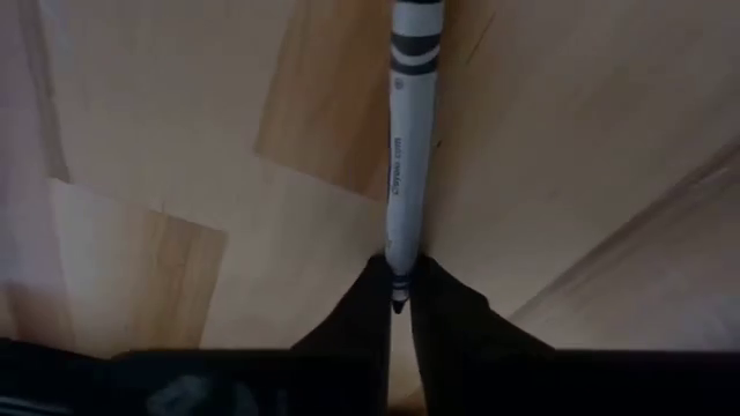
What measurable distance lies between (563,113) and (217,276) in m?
0.10

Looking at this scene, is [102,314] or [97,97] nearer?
[97,97]

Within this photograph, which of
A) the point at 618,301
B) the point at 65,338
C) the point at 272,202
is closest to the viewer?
the point at 272,202

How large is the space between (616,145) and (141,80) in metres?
0.09

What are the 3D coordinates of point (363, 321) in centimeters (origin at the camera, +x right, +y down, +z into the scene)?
(-0.2, 1.9, 6.6)

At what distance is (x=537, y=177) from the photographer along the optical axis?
0.08 meters

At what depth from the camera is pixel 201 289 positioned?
0.11 m

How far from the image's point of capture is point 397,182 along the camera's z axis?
0.259ft

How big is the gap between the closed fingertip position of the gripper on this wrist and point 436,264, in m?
0.01

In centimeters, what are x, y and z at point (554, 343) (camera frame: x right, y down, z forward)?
(6.2, 4.5, 12.8)

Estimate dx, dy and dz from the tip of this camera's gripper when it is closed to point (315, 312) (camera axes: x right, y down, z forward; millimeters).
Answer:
(-28, 13, 10)

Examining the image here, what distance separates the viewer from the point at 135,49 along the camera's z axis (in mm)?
66

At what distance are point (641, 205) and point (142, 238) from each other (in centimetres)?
12.4

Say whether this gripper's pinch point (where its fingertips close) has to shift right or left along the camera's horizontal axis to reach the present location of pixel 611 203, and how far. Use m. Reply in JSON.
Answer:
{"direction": "right", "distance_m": 0.045}

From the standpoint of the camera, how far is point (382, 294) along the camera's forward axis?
7.9 centimetres

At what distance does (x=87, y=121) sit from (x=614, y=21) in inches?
3.94

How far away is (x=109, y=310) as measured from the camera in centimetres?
12.3

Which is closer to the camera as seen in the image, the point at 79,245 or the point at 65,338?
the point at 79,245

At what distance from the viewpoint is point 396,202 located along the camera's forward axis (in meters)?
0.08

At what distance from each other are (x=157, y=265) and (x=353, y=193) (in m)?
0.06

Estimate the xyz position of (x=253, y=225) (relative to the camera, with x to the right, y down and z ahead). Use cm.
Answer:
(-3.0, 0.4, 9.4)

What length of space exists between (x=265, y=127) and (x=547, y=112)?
5.5 centimetres

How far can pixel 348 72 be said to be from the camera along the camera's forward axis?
0.07 metres

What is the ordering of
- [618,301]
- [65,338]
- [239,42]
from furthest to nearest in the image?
[65,338] → [618,301] → [239,42]

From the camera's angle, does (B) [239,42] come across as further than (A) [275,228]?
No

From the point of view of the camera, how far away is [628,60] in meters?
0.07

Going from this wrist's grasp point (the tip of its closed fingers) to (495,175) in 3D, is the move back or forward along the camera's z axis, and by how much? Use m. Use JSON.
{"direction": "back", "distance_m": 0.028}
